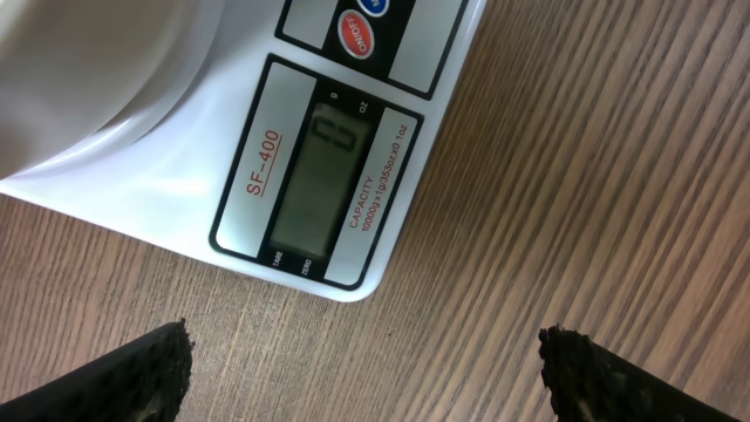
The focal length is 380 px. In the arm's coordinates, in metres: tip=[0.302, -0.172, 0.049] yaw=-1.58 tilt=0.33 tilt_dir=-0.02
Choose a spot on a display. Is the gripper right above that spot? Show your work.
Display: pixel (319, 189)
Spot straight below the gripper: (373, 288)
Error right in the image: about -0.019 m
Error up in the image: about 0.037 m
Image right, in the arm's axes = (cos(yaw), sin(yaw)) = (cos(-1.58), sin(-1.58)) = (-0.009, -1.000)
Image up, in the arm's axes = (-sin(yaw), cos(yaw)) = (1.000, -0.009)
Move = error right * image right + error up * image up = -0.019 * (-0.009, -1.000) + 0.037 * (1.000, -0.009) = (0.037, 0.019) m
Goal = tip + move = (0.302, -0.172) + (0.037, 0.019) = (0.339, -0.153) m
Length of the move = sqrt(0.037^2 + 0.019^2) = 0.042 m
Lined up (within 0.02 m)? 0.042 >= 0.02, so no
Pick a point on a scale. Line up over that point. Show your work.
Scale: pixel (264, 185)
Spot straight below the gripper: (373, 288)
Error right in the image: about -0.037 m
Error up in the image: about 0.038 m
Image right, in the arm's axes = (cos(yaw), sin(yaw)) = (cos(-1.58), sin(-1.58)) = (-0.009, -1.000)
Image up, in the arm's axes = (-sin(yaw), cos(yaw)) = (1.000, -0.009)
Move = error right * image right + error up * image up = -0.037 * (-0.009, -1.000) + 0.038 * (1.000, -0.009) = (0.038, 0.037) m
Goal = tip + move = (0.302, -0.172) + (0.038, 0.037) = (0.340, -0.135) m
Length of the move = sqrt(0.038^2 + 0.037^2) = 0.053 m
Lined up already (within 0.02 m)? 0.053 >= 0.02, so no
